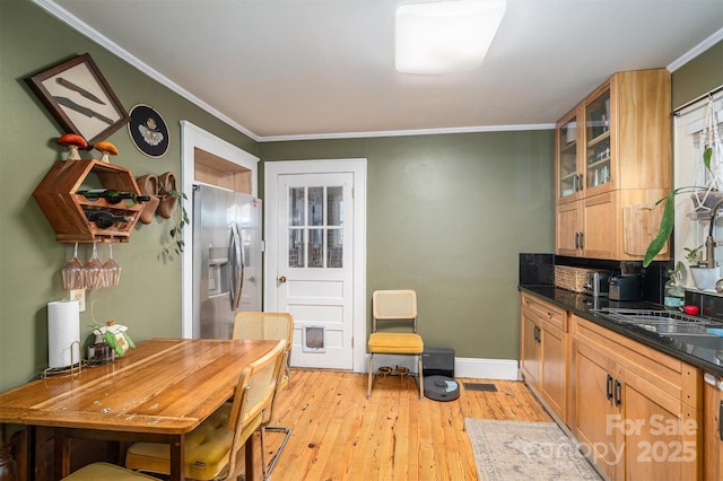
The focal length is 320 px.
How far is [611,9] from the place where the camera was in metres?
1.56

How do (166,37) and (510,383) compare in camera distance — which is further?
(510,383)

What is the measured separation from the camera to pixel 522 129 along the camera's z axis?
10.3 feet

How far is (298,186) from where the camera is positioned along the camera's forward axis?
3482mm

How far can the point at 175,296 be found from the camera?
2.30 metres

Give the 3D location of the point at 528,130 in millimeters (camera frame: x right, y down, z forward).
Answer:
(1639, -1083, 3146)

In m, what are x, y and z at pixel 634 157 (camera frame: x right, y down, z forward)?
(1.80, -0.55, 2.12)

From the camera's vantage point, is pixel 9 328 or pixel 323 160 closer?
pixel 9 328

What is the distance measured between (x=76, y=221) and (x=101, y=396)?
78 centimetres

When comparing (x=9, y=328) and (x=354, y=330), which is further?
(x=354, y=330)

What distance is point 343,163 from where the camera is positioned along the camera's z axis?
3.40 metres

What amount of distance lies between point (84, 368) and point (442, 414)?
7.66ft

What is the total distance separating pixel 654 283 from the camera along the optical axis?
226 centimetres

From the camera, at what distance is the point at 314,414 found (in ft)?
8.31

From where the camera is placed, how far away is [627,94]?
213 cm

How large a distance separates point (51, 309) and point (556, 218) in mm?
3691

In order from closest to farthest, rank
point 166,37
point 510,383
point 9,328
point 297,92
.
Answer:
point 9,328 → point 166,37 → point 297,92 → point 510,383

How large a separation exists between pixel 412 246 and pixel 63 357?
2.70 m

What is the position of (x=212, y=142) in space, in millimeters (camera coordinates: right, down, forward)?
(-1261, -830, 2717)

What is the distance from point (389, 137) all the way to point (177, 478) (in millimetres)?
3075

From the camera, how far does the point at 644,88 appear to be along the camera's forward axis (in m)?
2.11

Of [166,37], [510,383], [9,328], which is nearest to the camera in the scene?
[9,328]

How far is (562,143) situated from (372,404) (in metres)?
2.89
